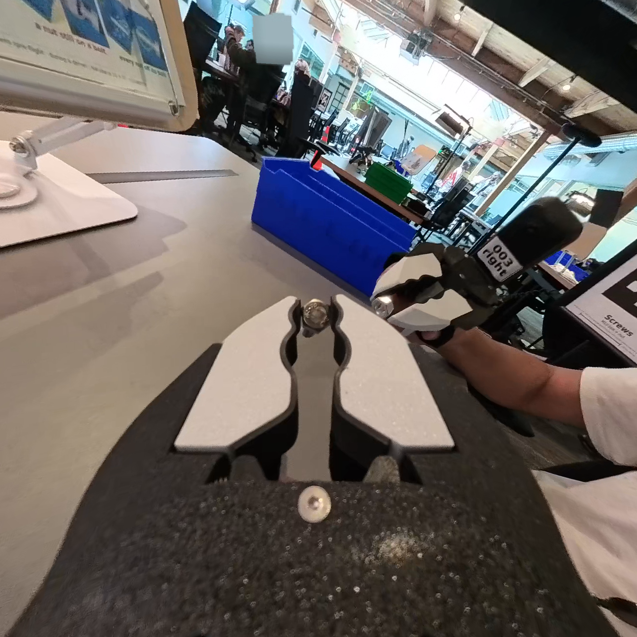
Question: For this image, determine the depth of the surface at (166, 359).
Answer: Roughly 21.4 centimetres.

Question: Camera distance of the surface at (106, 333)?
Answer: Roughly 20.8 centimetres.

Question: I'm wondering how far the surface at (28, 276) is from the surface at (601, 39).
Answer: 474.2 centimetres or so.

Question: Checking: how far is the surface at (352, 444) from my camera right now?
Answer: The camera is 7.2 centimetres from the surface at (352, 444).

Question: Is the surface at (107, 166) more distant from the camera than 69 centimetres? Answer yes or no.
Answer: No.

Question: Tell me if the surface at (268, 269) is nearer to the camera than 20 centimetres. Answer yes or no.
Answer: No.

